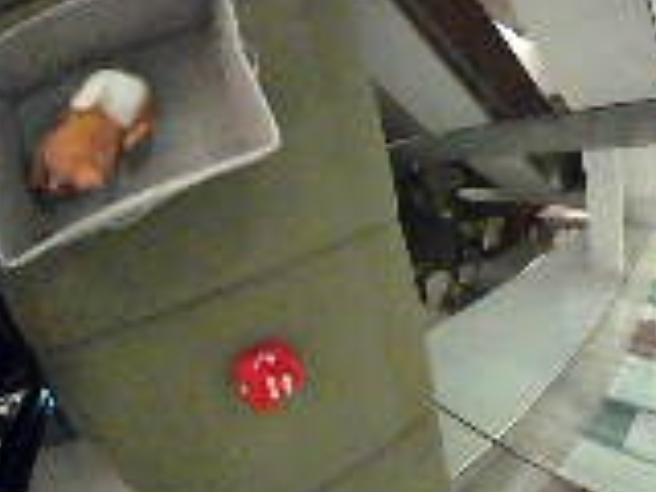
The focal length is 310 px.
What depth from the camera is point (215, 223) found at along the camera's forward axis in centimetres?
48.8

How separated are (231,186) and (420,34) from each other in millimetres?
4714

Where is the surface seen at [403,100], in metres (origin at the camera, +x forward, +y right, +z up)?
(4.756, 1.273, 2.468)

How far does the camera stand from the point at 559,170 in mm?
5232

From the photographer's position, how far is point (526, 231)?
5816mm

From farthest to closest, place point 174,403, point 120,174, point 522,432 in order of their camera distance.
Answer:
1. point 522,432
2. point 174,403
3. point 120,174

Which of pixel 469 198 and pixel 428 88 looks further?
pixel 469 198

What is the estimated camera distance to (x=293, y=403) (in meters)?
0.600

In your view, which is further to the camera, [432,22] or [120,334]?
[432,22]

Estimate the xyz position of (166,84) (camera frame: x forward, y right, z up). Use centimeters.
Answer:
(40.0, -25.3, 23.7)

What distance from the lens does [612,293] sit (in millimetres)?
3181

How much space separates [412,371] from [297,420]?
0.311m

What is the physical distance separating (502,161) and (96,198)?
248.65 inches

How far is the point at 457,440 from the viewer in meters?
2.115

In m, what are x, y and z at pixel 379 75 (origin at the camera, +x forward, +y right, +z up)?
(4.403, 0.790, 2.710)

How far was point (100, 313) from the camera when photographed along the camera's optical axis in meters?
0.428

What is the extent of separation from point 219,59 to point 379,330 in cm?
60.5

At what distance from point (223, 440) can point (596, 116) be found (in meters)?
5.056

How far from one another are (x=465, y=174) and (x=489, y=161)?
740 millimetres

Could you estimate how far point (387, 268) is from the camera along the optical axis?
66.3 cm

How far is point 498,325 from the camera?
346.5cm

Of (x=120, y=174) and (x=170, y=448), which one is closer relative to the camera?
(x=120, y=174)

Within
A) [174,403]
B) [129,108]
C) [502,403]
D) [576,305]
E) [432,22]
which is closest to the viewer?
[129,108]
